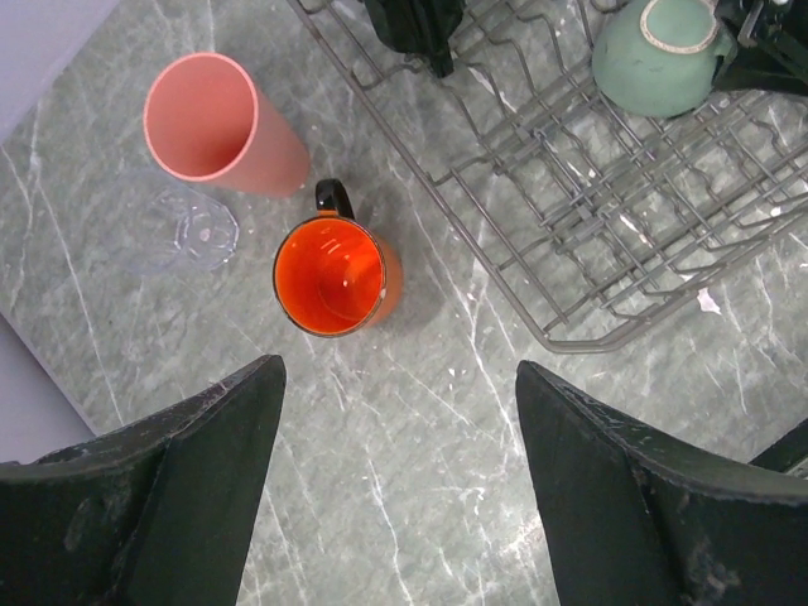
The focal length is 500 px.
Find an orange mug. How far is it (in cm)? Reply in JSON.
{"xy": [335, 274], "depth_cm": 44.5}
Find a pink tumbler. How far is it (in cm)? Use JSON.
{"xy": [215, 131], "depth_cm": 40.0}
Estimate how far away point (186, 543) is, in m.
0.086
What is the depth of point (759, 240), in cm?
38.1
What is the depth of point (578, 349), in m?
0.404
